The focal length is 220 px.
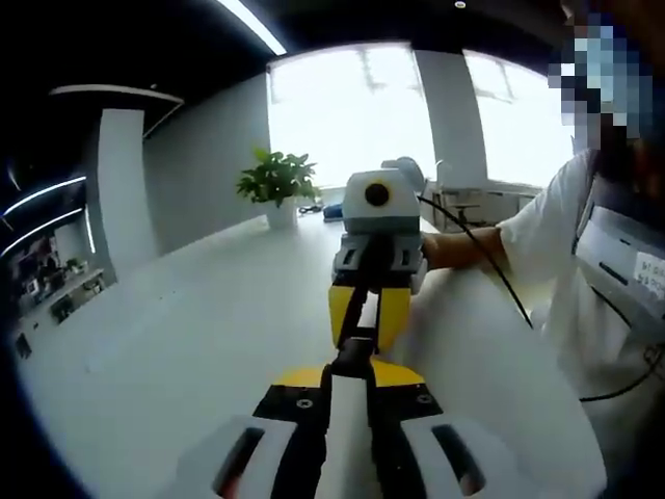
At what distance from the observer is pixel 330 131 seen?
7.059 feet

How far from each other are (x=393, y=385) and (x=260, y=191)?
0.98m

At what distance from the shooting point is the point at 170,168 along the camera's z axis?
2579 mm

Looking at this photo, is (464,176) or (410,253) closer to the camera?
(410,253)

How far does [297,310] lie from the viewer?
29.4 cm

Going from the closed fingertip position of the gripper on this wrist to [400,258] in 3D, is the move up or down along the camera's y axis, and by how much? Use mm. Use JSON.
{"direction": "up", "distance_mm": 54}

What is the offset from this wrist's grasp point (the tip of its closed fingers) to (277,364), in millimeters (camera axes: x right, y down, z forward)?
(-62, 52, 72)

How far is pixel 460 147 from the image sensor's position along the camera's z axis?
1.88 m

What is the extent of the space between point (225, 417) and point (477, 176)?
8.594ft

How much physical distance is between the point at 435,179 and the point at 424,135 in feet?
1.67

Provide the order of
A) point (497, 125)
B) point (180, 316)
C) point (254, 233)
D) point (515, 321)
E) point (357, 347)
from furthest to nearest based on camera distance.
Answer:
1. point (497, 125)
2. point (254, 233)
3. point (180, 316)
4. point (515, 321)
5. point (357, 347)

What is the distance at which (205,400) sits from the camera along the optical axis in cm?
14.5

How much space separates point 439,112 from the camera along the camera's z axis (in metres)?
1.79

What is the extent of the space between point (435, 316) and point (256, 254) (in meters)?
0.51

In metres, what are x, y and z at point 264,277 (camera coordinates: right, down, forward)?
(-0.158, 0.030, 0.424)

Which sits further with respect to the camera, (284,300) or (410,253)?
(284,300)

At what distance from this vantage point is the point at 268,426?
0.05 meters

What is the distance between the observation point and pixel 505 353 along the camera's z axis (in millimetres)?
156

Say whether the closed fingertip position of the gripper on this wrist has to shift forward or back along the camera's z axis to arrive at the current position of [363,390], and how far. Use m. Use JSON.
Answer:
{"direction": "forward", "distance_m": 0.035}

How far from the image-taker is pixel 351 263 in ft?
0.65

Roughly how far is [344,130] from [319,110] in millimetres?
393

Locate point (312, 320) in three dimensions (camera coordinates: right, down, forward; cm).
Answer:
(-3.8, 7.3, 26.6)

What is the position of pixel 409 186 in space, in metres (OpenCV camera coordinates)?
(0.065, -0.073, 0.198)

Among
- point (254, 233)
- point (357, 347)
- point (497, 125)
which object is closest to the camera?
point (357, 347)

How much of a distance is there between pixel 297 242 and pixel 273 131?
2.29 m

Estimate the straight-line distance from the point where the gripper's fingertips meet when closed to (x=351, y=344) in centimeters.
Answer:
1.3

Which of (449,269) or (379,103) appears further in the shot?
(379,103)
